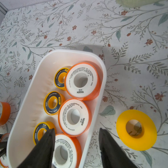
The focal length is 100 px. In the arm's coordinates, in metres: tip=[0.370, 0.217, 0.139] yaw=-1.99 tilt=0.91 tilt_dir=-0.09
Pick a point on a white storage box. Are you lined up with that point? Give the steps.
White storage box: at (29, 103)
Spot straight below the gripper: (93, 130)
Error right in the picture ≈ -0.155 m
Error up in the picture ≈ 0.049 m
Picture right, in the arm's axes = (cos(yaw), sin(yaw)) = (cos(-1.99), sin(-1.99)) = (-0.407, -0.913)
Picture up, in the arm's axes = (-sin(yaw), cos(yaw)) = (0.913, -0.407)
Move = error right × picture right + error up × picture up = -0.155 × (-0.407, -0.913) + 0.049 × (0.913, -0.407) = (0.108, 0.122) m
Target = tip + move = (0.370, 0.217) + (0.108, 0.122) = (0.478, 0.339) m
Distance to move = √(0.108² + 0.122²) = 0.163 m
Lined up (within 0.02 m)? 0.163 ≥ 0.02, so no
